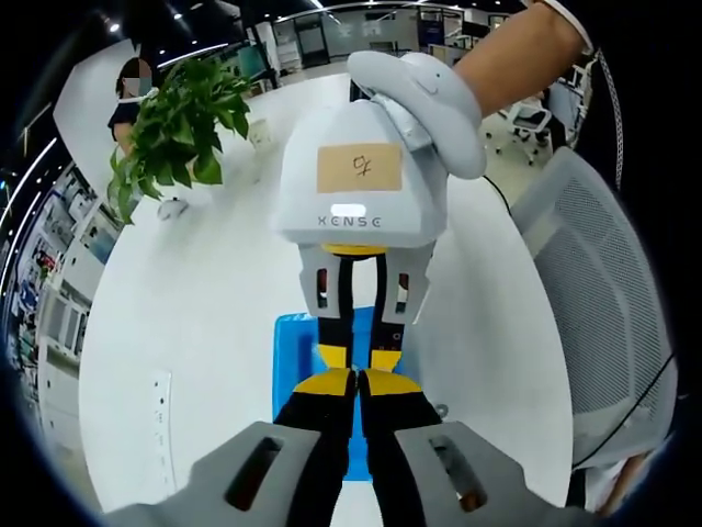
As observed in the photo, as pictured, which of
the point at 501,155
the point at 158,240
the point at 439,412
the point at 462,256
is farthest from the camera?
the point at 501,155

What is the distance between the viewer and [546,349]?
8.04 inches

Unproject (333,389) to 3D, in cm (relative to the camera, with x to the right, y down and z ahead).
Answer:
(-0.9, 5.2, 8.7)

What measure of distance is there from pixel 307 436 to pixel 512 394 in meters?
0.258

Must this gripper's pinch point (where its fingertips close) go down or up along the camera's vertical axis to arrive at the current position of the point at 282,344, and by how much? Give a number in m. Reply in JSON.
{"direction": "down", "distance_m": 0.023}

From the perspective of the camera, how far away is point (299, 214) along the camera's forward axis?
70mm

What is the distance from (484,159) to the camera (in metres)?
0.065

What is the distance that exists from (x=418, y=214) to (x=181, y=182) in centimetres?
45.8

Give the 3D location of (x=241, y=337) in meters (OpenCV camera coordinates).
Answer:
(-0.155, 0.100, 0.277)

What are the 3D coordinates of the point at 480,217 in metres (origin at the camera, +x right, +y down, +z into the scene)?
(0.200, -0.074, 0.328)

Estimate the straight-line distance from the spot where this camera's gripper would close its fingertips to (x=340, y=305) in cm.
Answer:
4.9

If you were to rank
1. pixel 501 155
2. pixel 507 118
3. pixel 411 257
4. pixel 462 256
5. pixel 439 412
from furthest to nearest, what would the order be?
pixel 501 155 > pixel 507 118 > pixel 462 256 > pixel 439 412 > pixel 411 257

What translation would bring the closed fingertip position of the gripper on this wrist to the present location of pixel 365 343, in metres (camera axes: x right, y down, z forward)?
(0.008, 0.030, 0.136)

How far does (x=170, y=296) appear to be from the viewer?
1.095ft

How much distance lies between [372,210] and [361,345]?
21.3 centimetres

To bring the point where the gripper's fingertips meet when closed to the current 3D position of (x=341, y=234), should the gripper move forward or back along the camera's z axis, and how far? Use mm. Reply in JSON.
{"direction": "back", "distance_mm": 45}

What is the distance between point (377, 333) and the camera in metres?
0.151

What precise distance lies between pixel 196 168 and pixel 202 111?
0.375 ft

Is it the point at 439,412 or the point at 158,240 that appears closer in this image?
the point at 439,412

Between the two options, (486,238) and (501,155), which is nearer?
(486,238)

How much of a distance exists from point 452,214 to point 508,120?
5.773ft

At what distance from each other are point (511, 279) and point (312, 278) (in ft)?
0.879

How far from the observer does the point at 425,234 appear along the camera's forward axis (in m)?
0.069

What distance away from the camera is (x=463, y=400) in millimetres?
200

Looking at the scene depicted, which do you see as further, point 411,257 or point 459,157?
point 411,257

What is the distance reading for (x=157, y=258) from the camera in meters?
0.402

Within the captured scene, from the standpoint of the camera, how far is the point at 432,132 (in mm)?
63
